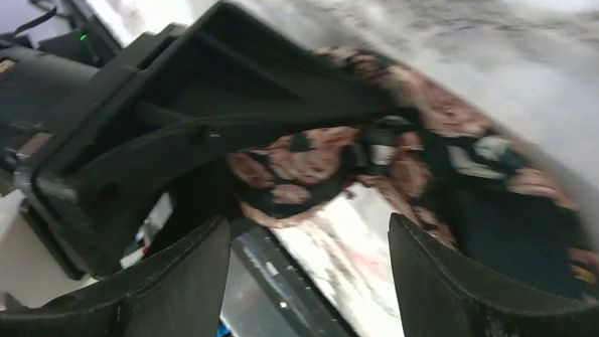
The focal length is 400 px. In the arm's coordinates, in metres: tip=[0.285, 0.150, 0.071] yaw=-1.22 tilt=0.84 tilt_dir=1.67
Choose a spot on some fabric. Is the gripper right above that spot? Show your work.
Fabric: pixel (437, 158)
Where the gripper would land: (388, 169)
Offset right in the image ≈ 0.017 m
Offset up in the image ≈ 0.012 m
Image right, in the arm's axes = (cos(yaw), sin(yaw)) = (cos(-1.22), sin(-1.22)) = (0.344, -0.939)
Image up, in the arm's axes = (-sin(yaw), cos(yaw)) = (0.939, 0.344)
Move = offset right × image right + offset up × image up = 0.017 × (0.344, -0.939) + 0.012 × (0.939, 0.344) = (0.017, -0.012) m
Target = tip + move = (0.285, 0.150) + (0.017, -0.012) = (0.302, 0.138) m
Distance to move = √(0.017² + (-0.012)²) = 0.021 m
Lined up (within 0.02 m)? 0.021 ≥ 0.02, so no
